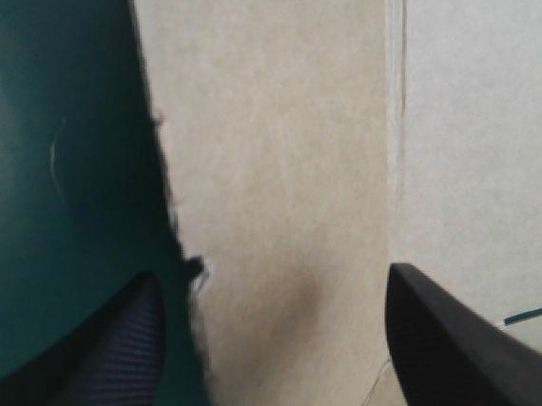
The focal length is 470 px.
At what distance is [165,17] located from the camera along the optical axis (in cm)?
9.0

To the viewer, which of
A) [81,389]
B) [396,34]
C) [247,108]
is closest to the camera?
[81,389]

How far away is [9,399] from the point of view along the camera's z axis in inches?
2.71

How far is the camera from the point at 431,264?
7.93 inches

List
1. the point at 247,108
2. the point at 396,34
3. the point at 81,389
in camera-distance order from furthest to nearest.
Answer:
the point at 396,34 > the point at 247,108 > the point at 81,389

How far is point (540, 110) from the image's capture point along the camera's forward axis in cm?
18.7

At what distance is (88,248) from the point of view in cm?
16.3

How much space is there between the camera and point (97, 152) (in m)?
0.153

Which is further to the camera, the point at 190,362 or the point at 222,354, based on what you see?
the point at 190,362

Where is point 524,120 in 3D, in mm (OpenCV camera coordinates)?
(101, -33, 187)

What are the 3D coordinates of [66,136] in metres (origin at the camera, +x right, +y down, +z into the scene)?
(-0.065, -0.021, 0.150)

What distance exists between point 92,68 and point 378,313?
0.136m

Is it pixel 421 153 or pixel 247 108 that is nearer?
pixel 247 108

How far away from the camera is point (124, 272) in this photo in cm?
16.8

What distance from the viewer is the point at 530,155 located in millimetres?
194

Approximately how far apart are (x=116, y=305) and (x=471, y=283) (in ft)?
0.537

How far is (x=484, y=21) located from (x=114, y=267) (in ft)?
0.525

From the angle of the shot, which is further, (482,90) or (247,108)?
(482,90)

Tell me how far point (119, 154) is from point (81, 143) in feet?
0.040

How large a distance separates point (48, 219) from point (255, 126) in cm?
8.7

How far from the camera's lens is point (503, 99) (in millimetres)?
182

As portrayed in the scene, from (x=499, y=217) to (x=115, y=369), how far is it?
0.170 meters

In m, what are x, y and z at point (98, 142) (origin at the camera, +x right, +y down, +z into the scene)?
(-0.056, -0.020, 0.153)
